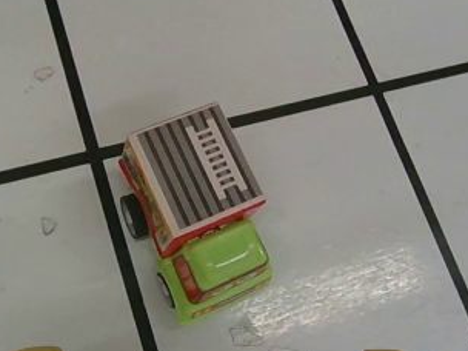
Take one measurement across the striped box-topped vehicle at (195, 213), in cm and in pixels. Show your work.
Physical span ≈ 5.2 cm
Opposite edges: (153, 126), (238, 299)
Span in pixels = √((238 − 153)² + (299 − 126)²) = 193 px
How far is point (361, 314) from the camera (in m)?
0.184
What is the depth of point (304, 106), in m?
0.205
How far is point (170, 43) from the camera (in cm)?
20.3
